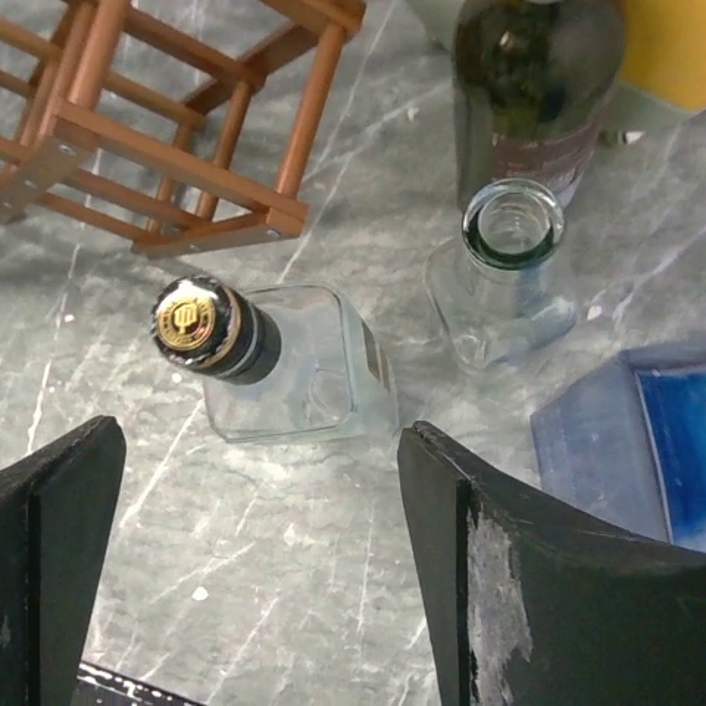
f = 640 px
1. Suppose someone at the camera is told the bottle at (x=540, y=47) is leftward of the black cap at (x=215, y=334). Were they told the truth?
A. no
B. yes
A
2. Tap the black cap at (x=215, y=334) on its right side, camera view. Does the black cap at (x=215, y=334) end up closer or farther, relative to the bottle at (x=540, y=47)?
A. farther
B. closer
A
